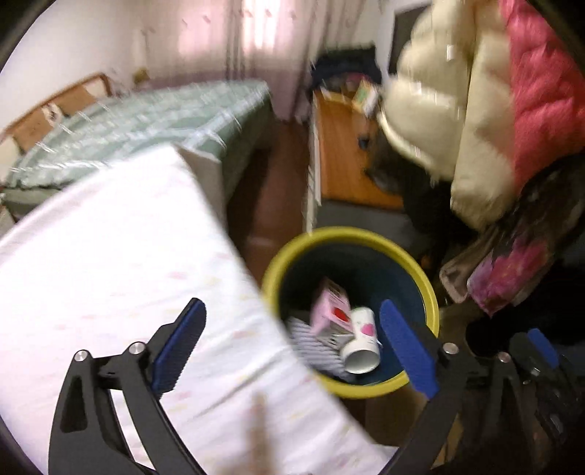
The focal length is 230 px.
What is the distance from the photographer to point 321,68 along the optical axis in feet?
6.025

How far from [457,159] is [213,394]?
0.402 meters

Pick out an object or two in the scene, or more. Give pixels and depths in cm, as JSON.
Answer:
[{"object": "white mattress", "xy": [121, 263], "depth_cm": 20.1}, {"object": "orange wooden cabinet", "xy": [344, 161], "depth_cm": 76.2}, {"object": "pink heart", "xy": [367, 329], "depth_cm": 30.1}, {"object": "green quilt", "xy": [146, 121], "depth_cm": 102.0}, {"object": "pink strawberry milk carton", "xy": [331, 309], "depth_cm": 31.3}]

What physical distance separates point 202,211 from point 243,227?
1.115 m

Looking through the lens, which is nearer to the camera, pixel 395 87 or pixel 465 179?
pixel 465 179

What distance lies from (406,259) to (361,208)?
13.00 inches

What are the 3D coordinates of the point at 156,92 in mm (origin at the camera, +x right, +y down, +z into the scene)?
(-1409, -1562, 1670)

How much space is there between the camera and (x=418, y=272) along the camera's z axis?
296 millimetres

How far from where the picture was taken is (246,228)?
1.364 meters

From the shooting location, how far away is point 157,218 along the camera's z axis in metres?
0.249

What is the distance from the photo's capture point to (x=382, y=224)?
651 millimetres

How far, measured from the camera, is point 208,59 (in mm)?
2016

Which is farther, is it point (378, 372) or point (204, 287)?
point (378, 372)

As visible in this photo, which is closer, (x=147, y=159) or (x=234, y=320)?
(x=234, y=320)

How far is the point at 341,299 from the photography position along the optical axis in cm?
35.0

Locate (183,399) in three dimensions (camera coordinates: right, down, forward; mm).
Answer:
(-84, 125, 129)

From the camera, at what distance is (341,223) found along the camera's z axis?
2.176 feet

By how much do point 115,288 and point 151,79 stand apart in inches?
138.01
